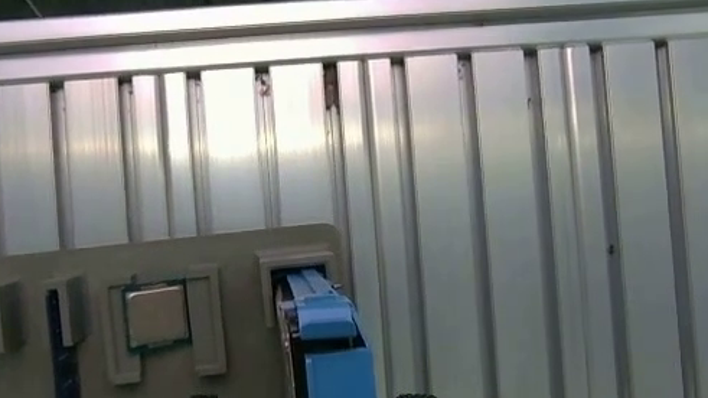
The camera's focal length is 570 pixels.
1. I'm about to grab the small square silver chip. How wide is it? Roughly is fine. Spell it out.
three centimetres
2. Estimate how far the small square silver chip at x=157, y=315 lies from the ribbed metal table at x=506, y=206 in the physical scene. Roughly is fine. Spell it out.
twenty-one centimetres
